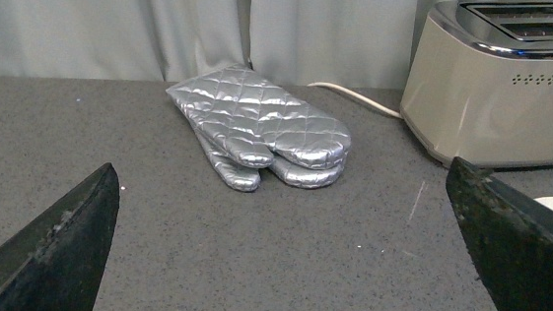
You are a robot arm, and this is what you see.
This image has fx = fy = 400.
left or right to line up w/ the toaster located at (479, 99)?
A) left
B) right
B
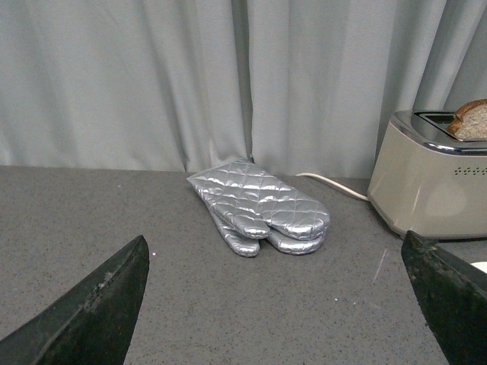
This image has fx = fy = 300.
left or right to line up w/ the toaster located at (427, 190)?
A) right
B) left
A
